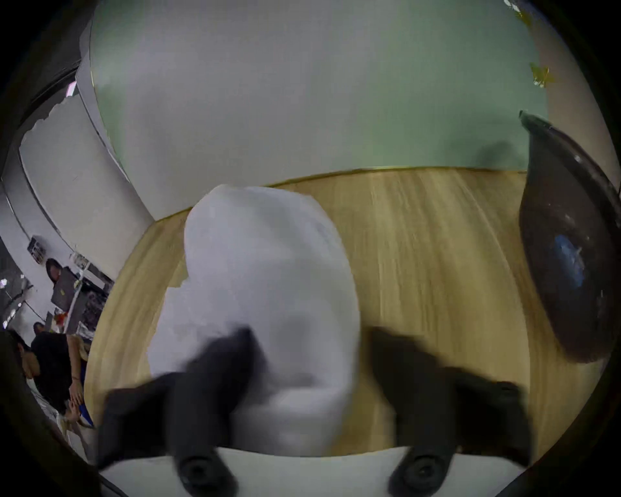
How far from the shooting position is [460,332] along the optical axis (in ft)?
0.407

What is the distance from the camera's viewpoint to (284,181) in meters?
0.353

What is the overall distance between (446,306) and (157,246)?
1.957 feet

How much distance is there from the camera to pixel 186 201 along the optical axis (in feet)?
1.373

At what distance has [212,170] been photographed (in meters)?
0.346

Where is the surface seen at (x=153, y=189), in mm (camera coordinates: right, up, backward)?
(-460, 176, -392)

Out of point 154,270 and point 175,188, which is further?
point 175,188

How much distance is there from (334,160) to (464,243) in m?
0.250

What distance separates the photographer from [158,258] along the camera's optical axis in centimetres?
34.5

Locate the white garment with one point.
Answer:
(269, 285)

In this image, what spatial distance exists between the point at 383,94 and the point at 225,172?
0.339m

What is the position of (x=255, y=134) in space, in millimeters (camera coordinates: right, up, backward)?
(-101, 209, -284)

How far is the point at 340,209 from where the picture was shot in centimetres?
26.4

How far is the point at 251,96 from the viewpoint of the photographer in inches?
9.09

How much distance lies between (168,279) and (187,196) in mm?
237

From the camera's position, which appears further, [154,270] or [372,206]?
[154,270]

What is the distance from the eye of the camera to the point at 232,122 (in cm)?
26.7

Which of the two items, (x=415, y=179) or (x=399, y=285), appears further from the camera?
(x=415, y=179)
